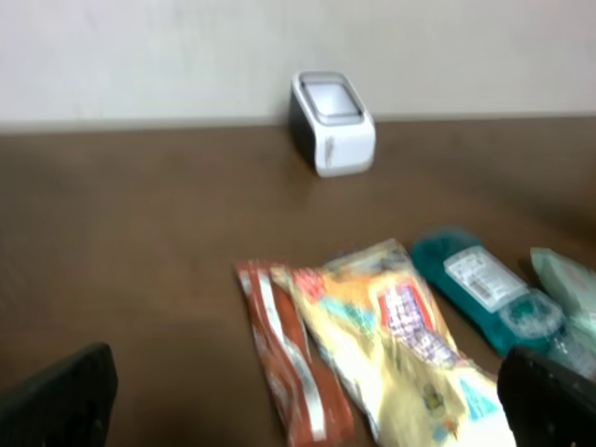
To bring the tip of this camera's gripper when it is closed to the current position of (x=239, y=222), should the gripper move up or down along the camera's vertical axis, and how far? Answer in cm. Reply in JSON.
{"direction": "up", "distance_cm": 3.5}

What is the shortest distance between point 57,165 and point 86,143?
56mm

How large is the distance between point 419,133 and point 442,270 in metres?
0.362

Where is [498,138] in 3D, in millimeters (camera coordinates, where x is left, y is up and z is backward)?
(-353, 149, -700)

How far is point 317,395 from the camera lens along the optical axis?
260 millimetres

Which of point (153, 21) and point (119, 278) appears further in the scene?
point (153, 21)

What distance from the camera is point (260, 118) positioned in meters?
0.629

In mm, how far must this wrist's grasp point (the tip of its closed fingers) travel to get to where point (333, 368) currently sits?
226

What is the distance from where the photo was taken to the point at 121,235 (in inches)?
15.65

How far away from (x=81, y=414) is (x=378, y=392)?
9.17 inches

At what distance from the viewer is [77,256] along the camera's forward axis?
36.9 cm

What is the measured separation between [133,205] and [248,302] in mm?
189

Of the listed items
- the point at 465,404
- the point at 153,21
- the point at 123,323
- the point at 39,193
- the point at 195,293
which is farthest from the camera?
the point at 153,21

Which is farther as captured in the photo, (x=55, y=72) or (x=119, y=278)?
(x=55, y=72)

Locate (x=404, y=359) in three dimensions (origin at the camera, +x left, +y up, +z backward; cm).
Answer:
(-7.3, -9.3, -27.4)

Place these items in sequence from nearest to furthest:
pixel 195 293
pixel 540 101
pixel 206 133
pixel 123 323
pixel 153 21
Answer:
pixel 123 323
pixel 195 293
pixel 153 21
pixel 206 133
pixel 540 101

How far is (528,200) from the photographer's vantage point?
0.548m

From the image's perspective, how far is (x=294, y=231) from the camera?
1.431 feet

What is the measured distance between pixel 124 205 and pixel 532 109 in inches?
29.92

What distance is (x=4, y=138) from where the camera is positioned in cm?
50.2

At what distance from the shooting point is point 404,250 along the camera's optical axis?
0.435 meters

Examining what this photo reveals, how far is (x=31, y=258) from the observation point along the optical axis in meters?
0.360

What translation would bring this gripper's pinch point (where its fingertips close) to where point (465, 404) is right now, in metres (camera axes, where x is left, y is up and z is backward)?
(-0.096, -0.070, -0.134)

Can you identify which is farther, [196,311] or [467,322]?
[467,322]

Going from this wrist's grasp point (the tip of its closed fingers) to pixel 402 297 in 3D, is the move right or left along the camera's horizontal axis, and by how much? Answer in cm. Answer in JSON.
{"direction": "right", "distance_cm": 7.8}

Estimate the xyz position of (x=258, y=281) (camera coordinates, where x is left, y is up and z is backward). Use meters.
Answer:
(0.033, -0.049, -0.341)

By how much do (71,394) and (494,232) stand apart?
19.26 inches
